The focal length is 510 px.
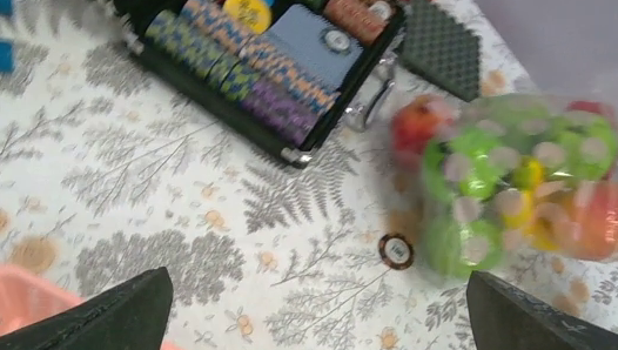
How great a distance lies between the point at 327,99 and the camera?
1.654ft

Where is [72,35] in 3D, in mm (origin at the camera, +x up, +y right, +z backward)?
(128, -219, -484)

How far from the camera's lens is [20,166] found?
40.5 centimetres

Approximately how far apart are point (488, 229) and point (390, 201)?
0.114 metres

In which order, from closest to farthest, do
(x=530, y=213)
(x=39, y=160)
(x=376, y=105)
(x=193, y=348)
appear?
(x=193, y=348)
(x=39, y=160)
(x=530, y=213)
(x=376, y=105)

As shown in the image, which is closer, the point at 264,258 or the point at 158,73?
the point at 264,258

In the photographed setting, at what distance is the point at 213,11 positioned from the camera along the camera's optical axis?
502mm

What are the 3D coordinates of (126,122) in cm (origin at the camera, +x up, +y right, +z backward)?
(4.6, -16.2, -45.9)

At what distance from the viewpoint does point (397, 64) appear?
646 mm

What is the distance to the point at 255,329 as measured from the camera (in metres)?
0.409

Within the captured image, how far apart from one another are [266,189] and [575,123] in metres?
0.287

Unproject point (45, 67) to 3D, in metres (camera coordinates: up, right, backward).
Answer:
(0.093, -0.231, -0.457)

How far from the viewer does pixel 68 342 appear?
0.294 feet

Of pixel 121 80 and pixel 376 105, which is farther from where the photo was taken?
pixel 376 105

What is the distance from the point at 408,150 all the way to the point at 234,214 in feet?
0.672

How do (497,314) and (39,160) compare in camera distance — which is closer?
(497,314)

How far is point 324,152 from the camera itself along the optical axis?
1.743 ft

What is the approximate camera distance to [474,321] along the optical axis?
138 millimetres

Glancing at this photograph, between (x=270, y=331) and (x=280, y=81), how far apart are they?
23.8 centimetres

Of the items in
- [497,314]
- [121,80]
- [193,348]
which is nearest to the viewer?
[497,314]

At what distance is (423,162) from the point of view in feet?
1.535

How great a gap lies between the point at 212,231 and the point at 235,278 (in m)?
0.046

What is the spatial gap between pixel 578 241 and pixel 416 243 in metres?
0.152
